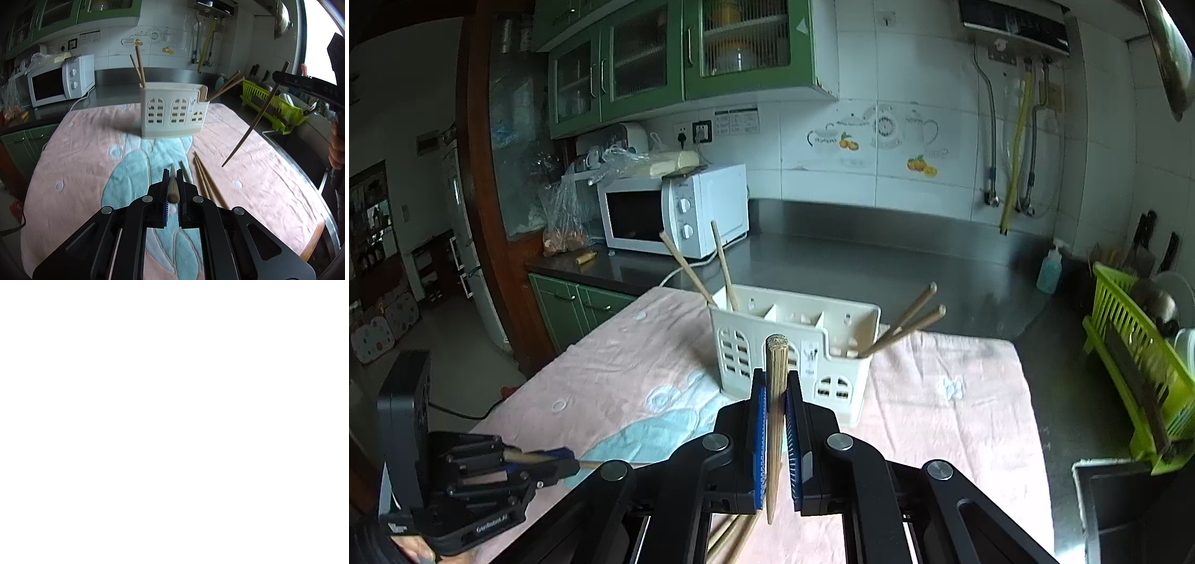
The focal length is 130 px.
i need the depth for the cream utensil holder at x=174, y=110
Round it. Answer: 34 centimeters.
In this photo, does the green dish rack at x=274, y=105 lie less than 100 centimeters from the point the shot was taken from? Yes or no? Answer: Yes.
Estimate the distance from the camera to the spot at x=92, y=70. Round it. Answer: 73 centimeters.
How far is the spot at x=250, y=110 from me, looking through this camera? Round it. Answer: 79 centimeters.
